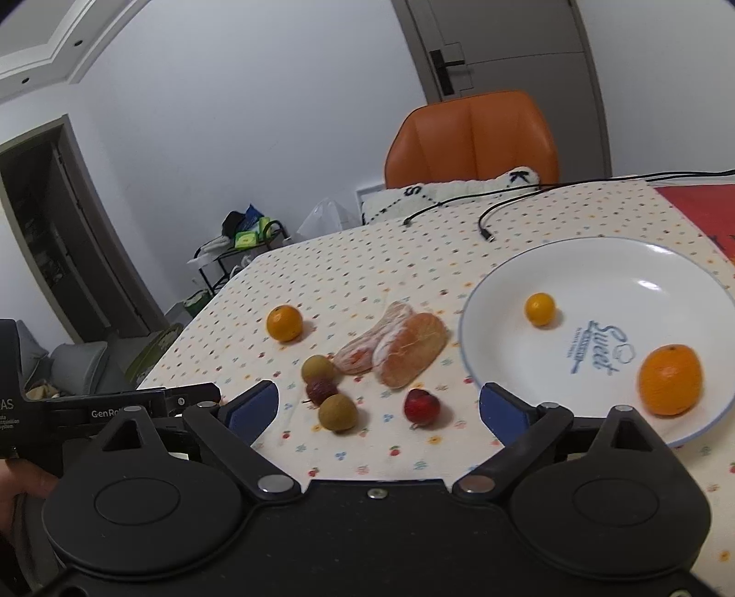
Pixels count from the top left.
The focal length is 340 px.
Checking: how far is the spot at pixel (399, 63) from my camera right now?
135.2 centimetres.
please estimate depth for the small orange fruit at (540, 309)
23.3 centimetres.
farther from camera: the spot at pixel (342, 368) or the spot at pixel (271, 157)?
The spot at pixel (271, 157).
Please compare the spot at pixel (157, 336) and the white plate at (643, 262) and say which is nearer to the camera.
The white plate at (643, 262).
camera to the dark red fruit at (320, 391) distance pls
24.6 centimetres.
The spot at pixel (363, 437) — depth?
22.1 centimetres.
